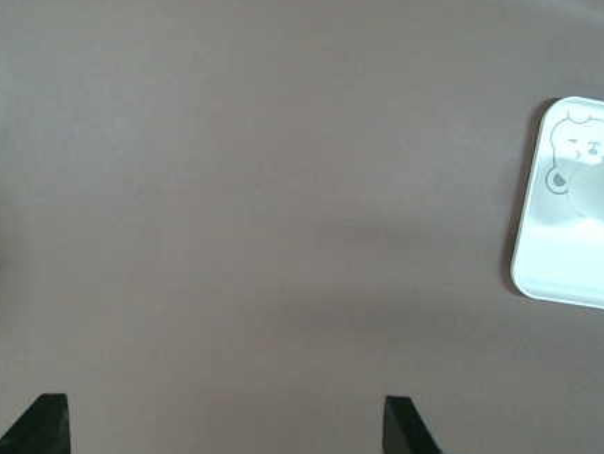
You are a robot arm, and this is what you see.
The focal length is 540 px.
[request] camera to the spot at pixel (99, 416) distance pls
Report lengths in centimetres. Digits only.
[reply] 56.4
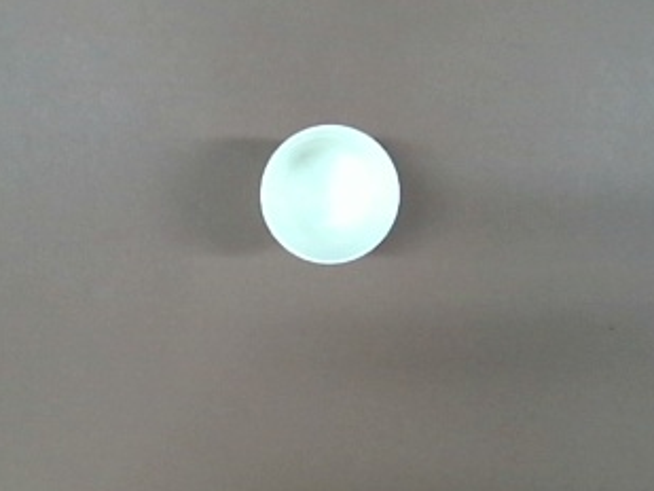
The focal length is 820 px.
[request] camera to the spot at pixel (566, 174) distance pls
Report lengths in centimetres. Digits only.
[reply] 55.4
